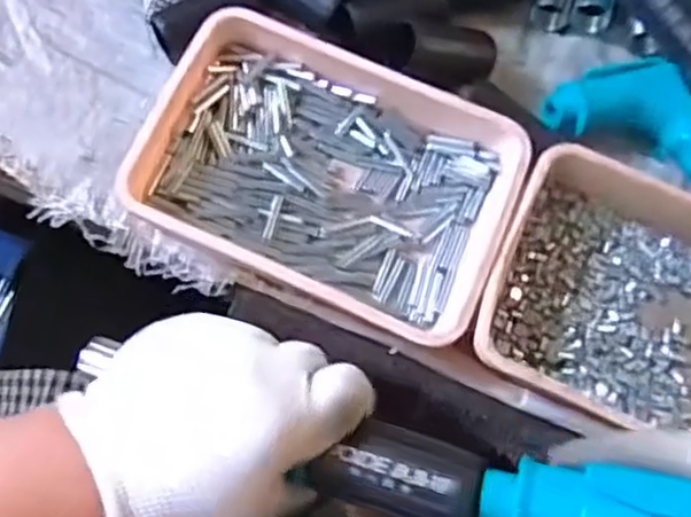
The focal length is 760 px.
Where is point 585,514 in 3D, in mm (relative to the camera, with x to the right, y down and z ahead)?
(81, 87, 273)

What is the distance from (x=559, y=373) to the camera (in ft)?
1.413

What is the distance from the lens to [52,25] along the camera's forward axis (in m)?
0.457

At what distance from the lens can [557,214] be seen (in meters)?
0.458

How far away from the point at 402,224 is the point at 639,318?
143mm

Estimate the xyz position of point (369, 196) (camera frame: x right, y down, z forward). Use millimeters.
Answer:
(12, -37, 447)

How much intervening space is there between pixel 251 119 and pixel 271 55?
1.58 inches

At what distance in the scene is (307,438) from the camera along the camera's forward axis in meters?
0.283

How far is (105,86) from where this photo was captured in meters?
0.452

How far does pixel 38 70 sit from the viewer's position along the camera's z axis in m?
0.448

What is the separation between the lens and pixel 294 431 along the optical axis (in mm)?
277

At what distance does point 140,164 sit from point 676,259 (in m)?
0.315

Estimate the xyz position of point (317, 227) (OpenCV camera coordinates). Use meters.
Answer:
(-0.018, -0.018, 0.435)

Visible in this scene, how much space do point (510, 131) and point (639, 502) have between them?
8.76 inches

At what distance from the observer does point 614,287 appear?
455 mm

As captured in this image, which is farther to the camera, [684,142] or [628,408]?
[684,142]

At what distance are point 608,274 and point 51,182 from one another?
0.327 metres

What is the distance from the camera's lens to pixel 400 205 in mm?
449

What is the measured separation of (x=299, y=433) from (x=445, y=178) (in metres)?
0.223
